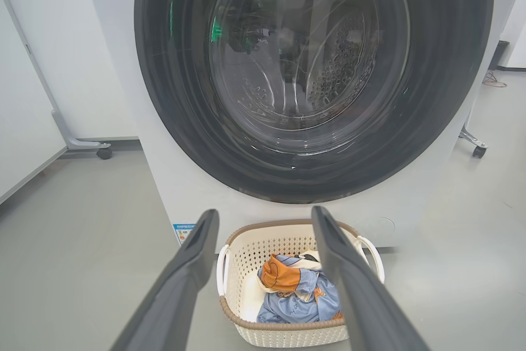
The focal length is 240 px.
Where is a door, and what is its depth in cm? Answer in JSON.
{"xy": [182, 122], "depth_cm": 39.0}
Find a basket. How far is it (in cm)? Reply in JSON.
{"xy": [289, 337], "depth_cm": 39.3}
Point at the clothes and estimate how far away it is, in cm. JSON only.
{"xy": [297, 295], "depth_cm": 47.4}
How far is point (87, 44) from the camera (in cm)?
87.1
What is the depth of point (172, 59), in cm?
34.1
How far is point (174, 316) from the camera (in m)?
0.066
